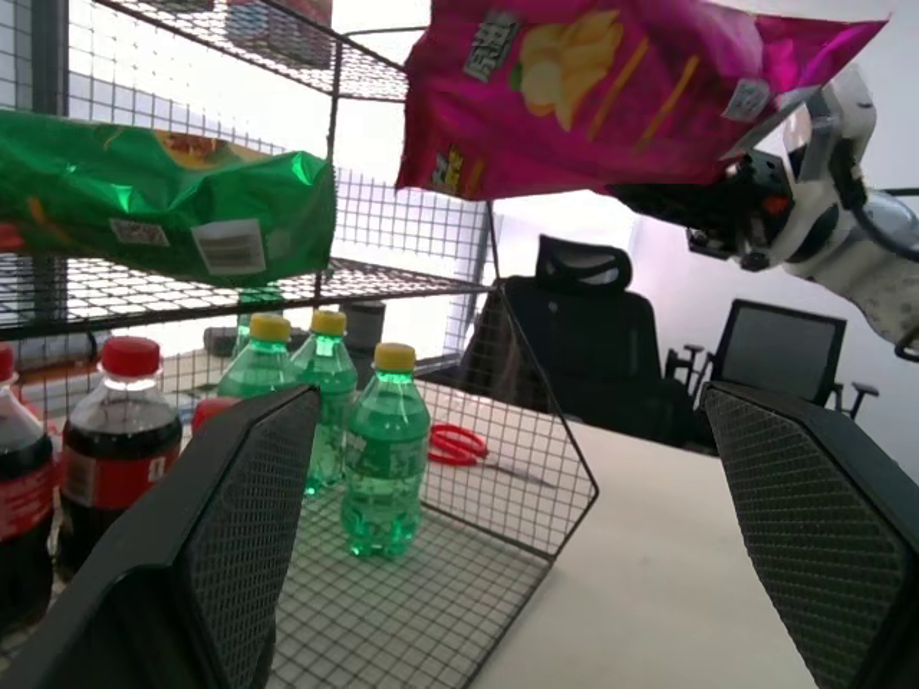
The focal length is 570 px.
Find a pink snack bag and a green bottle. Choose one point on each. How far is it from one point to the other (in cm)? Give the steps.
Pink snack bag: pixel (540, 96), depth ≈ 22.4 cm
Green bottle: pixel (391, 419), depth ≈ 39.4 cm
Difference across the image ≈ 17.0 cm
Depth difference = 39.4 − 22.4 = 17.0 cm
Total distance = √(difference across the image² + depth difference²) = √(17.0² + 17.0²) = 24.0 cm
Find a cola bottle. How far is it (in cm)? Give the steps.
Location: (122, 434)
Edge pixels: (58, 569), (160, 361)
Apparent span = √((160 − 58)² + (569 − 361)²) = 232 px
Real span ≈ 13.4 cm
Distance = focal length × real span ÷ apparent span = 570 × 13.4 ÷ 232 = 32.9 cm
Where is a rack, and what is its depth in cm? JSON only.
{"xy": [435, 613], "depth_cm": 37.2}
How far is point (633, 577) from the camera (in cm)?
44.6
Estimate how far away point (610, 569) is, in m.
0.452
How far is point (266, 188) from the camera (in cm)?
19.4
